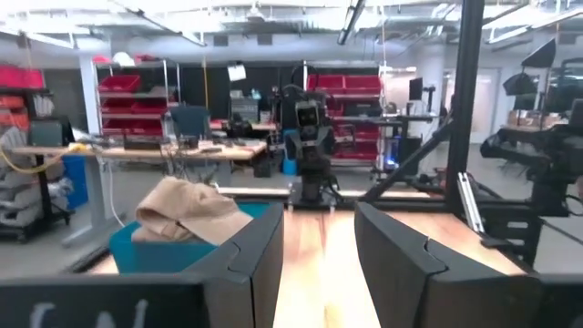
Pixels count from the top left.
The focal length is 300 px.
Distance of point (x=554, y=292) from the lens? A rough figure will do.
It's 4 cm away.

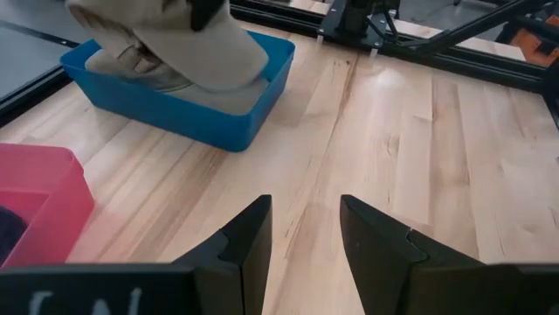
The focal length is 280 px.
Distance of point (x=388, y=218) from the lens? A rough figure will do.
It's 8 cm away.

